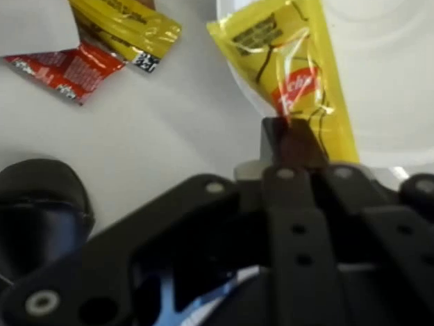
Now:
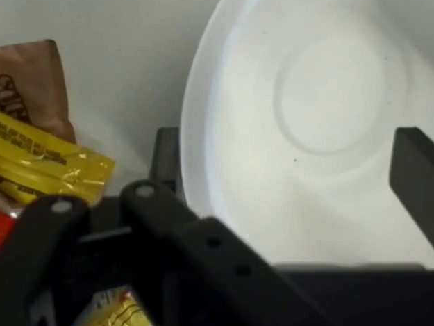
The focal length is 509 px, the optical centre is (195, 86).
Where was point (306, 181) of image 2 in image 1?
[343, 43]
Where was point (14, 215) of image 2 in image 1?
[113, 54]
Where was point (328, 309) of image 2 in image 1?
on the gripper
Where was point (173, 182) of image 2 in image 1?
on the gripper
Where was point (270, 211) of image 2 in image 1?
hidden
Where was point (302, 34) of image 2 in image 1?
out of view
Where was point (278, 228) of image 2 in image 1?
hidden
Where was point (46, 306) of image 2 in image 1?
on the gripper
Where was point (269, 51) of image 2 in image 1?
out of view
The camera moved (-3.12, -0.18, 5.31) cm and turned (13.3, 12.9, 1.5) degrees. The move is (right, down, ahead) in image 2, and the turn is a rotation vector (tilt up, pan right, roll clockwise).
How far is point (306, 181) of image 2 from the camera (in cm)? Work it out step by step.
Same point in image 1: (343, 43)
Lens distortion: small
Without the rotation = (343, 43) rotated by (-13.3, -12.9, -1.5) degrees = (225, 159)
Shift in x = 225 − 306 = -81 px
Pixels from centre = 225 − 195 = 30 px
Depth = (focal length × move right − pixels from centre × move ahead) ÷ shift = (509 × (-3.12) − 30 × 5.31) ÷ (-81) = (-1588.08 − 159.3) ÷ (-81) = -1747.38 ÷ (-81) = 21.6 cm
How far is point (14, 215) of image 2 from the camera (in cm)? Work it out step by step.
Same point in image 1: (113, 54)
Lens distortion: small
Without the rotation = (113, 54) rotated by (-13.3, -12.9, -1.5) degrees = (-13, 179)
Shift in y = 179 − 215 = -36 px
Pixels from centre = 179 − 86 = 93 px
Depth = (focal length × move down − pixels from centre × move ahead) ÷ shift = (509 × (-0.18) − 93 × 5.31) ÷ (-36) = (-91.62 − 493.83) ÷ (-36) = -585.45 ÷ (-36) = 16.3 cm
